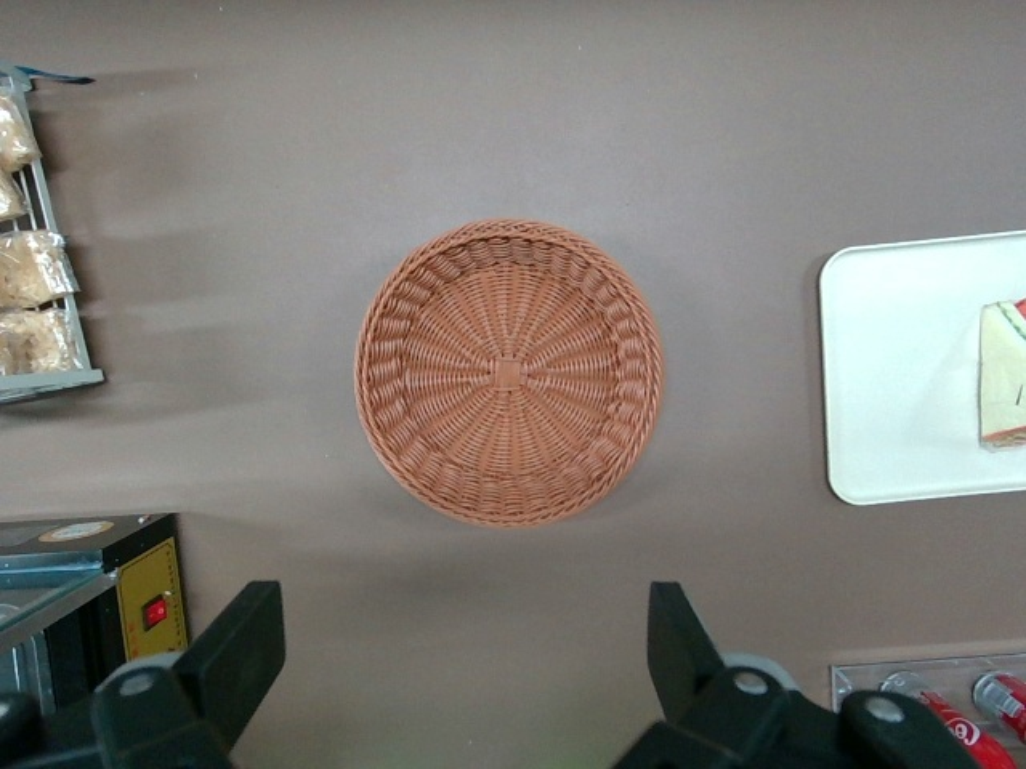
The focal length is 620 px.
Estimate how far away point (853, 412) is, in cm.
64.2
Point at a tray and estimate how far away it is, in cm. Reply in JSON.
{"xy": [900, 303], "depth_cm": 63.0}
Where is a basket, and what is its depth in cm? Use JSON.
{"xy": [510, 356], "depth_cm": 63.2}
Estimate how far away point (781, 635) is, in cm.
66.8
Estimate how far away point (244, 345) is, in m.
0.65
